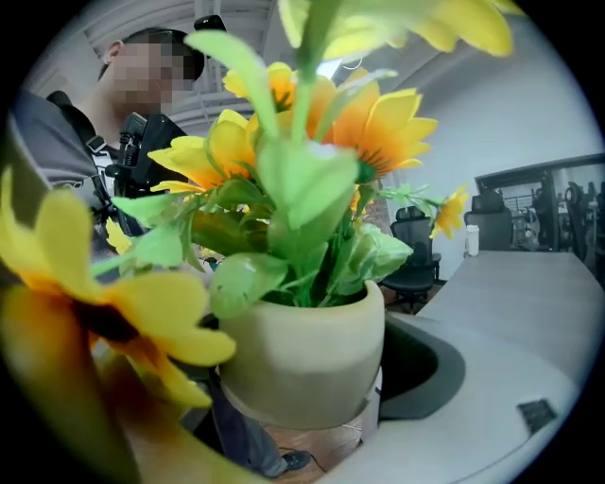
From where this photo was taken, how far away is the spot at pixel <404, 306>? 54.8 in
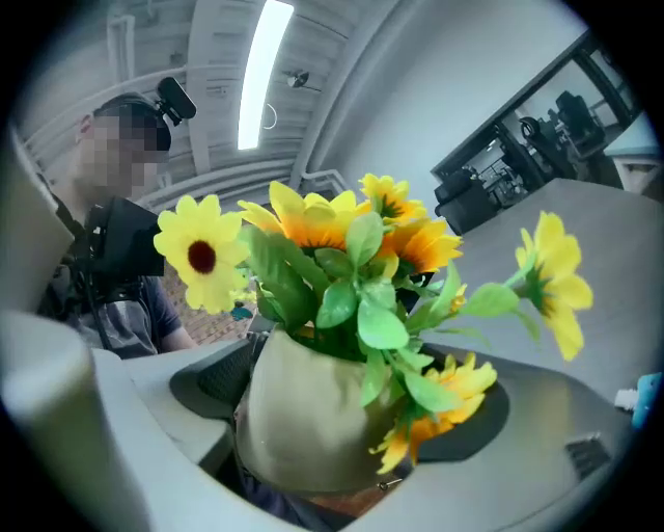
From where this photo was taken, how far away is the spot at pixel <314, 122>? 51.1 in
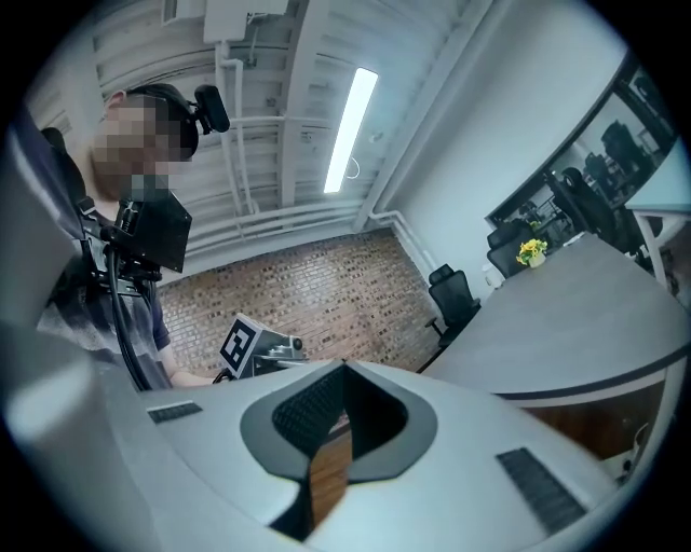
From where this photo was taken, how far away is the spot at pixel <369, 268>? 95.3 in
